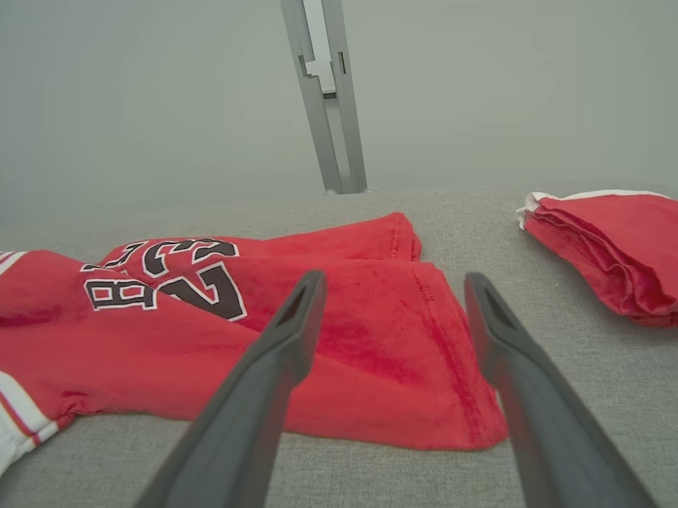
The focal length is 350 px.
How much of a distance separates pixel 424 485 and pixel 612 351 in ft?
0.463

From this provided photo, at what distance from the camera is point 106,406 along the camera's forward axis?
22.6 centimetres

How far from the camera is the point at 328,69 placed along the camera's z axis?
2.082ft

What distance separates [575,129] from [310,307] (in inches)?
29.24

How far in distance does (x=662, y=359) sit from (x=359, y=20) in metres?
0.625

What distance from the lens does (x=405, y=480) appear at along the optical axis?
168mm

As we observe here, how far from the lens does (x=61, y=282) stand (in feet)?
0.948

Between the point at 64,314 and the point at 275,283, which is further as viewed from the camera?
the point at 64,314

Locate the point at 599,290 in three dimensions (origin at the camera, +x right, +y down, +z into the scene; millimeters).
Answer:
(171, 24, 209)

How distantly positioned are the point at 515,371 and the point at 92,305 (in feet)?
1.017

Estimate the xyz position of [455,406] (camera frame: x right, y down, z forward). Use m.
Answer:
(0.063, 0.083, 0.182)

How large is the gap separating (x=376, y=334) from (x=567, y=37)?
2.083ft

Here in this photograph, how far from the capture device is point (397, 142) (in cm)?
68.6

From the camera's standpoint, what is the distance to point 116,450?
0.212 m

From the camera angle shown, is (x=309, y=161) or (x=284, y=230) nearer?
(x=284, y=230)

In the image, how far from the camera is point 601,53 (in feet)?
1.754

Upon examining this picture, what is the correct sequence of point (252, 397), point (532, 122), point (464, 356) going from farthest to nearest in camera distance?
1. point (532, 122)
2. point (464, 356)
3. point (252, 397)

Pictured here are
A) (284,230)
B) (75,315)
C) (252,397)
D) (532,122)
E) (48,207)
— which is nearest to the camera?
(252,397)

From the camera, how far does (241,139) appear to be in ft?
2.433

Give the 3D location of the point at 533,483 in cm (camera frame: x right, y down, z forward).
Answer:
(3.4, 4.1, 5.7)

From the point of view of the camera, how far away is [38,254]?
0.315 m

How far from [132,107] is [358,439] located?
80.5cm

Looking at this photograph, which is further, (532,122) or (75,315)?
(532,122)
